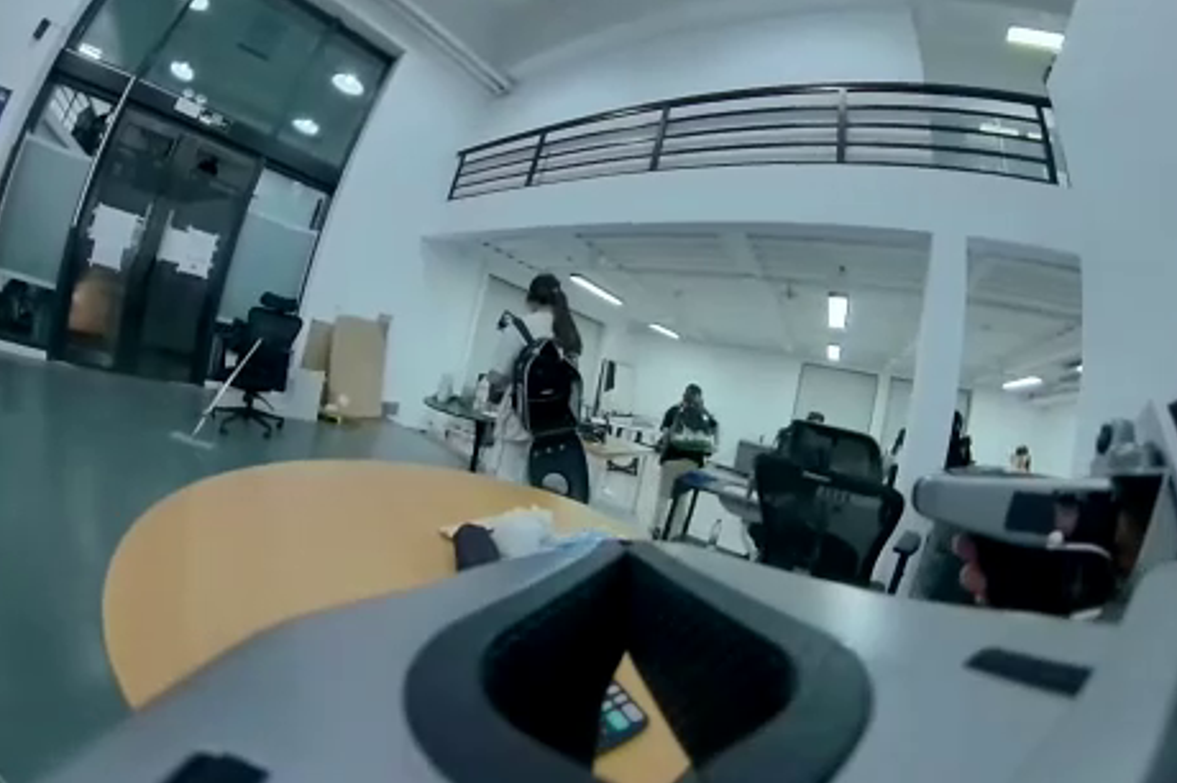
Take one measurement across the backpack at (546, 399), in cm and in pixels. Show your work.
Real span ≈ 43.9 cm
Edges: (546, 339), (546, 436)
Apparent span = 436 - 339 = 97 px
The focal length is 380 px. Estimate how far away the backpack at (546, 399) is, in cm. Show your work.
Depth = focal length * real span / apparent span = 380 * 43.9 / 97 = 172.0 cm
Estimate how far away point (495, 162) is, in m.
4.104
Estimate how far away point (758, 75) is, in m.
2.818
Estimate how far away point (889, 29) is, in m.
2.345
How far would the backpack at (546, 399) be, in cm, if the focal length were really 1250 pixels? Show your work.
Depth = focal length * real span / apparent span = 1250 * 43.9 / 97 = 565.7 cm
